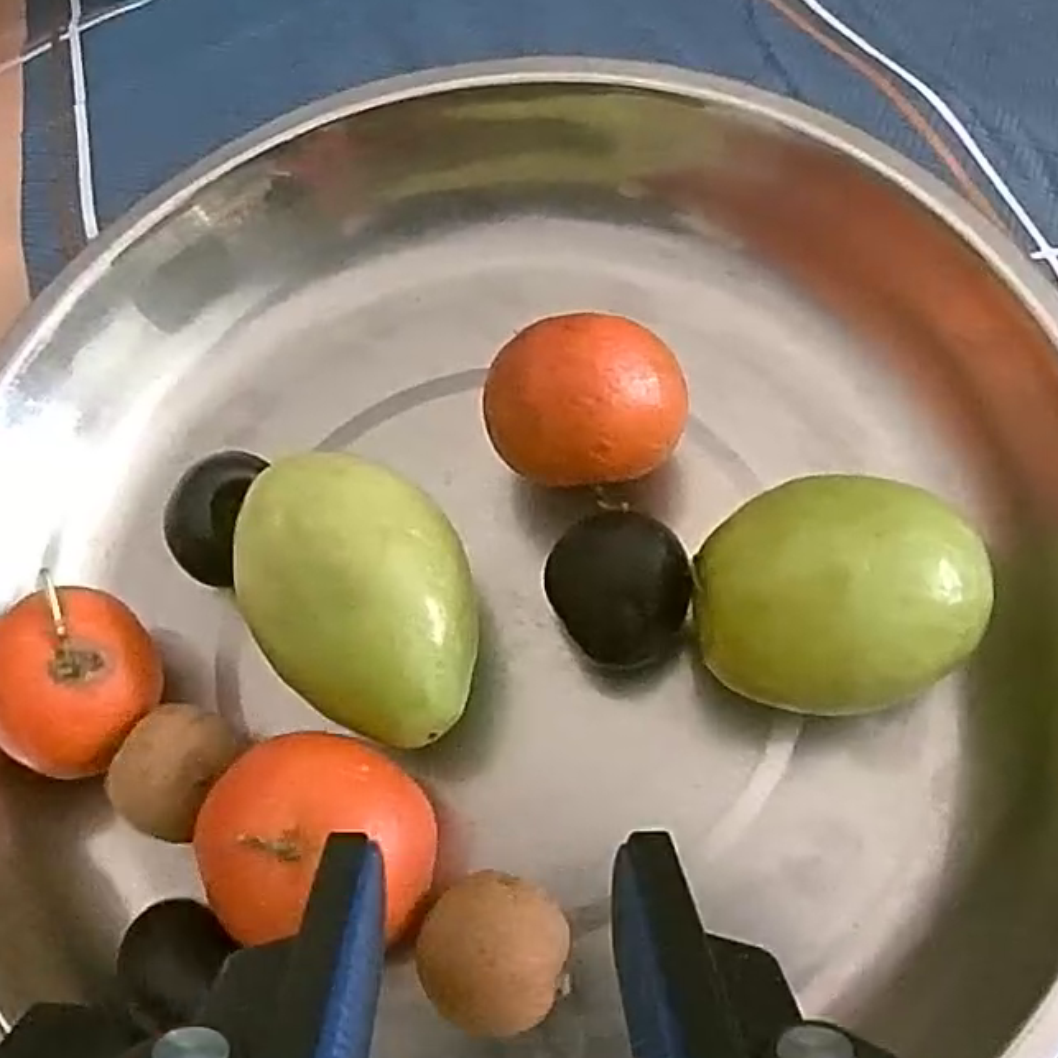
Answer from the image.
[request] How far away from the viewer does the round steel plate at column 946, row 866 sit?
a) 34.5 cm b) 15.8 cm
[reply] b
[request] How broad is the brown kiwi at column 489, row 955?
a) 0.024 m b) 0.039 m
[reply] a
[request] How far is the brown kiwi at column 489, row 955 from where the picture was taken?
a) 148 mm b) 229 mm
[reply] a
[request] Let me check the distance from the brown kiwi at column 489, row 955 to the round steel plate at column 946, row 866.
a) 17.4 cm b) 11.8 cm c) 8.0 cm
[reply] c
